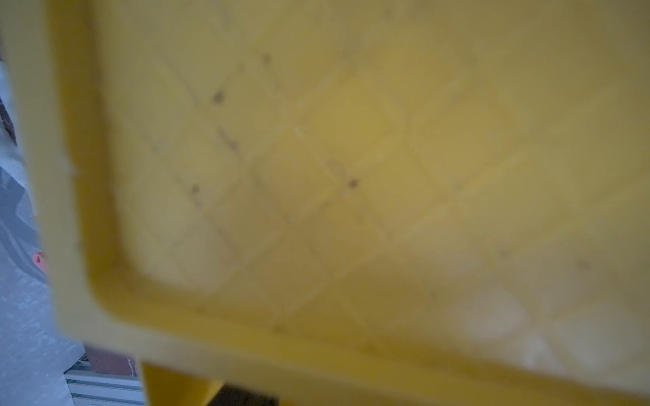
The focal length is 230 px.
Q1. Let me know the depth of the point at <281, 356>.
(1) 6.4 centimeters
(2) 3.7 centimeters
A1. 1

Q2. what depth is the point at <380, 347> at
(1) 4.2 centimeters
(2) 6.4 centimeters
(3) 2.7 centimeters
(4) 9.8 centimeters
A2. 2

Q3. I'd like the distance from the camera to the point at <85, 361>.
(1) 43.0 centimeters
(2) 74.3 centimeters
(3) 128.5 centimeters
A3. 1

Q4. Check: the point at <86, 381> nearer than 17 centimeters to camera?
(1) No
(2) Yes
A4. 1

Q5. Could you tell me how far apart the point at <381, 348> and the point at <86, 381> really are?
(1) 63.0 centimeters
(2) 216.7 centimeters
(3) 95.1 centimeters
(4) 143.5 centimeters
A5. 1

Q6. Range to the point at <247, 390>?
(1) 3.5 centimeters
(2) 6.5 centimeters
(3) 12.2 centimeters
A6. 2

Q7. Depth to the point at <381, 348>, please.
(1) 42.7 centimeters
(2) 6.4 centimeters
(3) 12.0 centimeters
(4) 22.7 centimeters
A7. 2

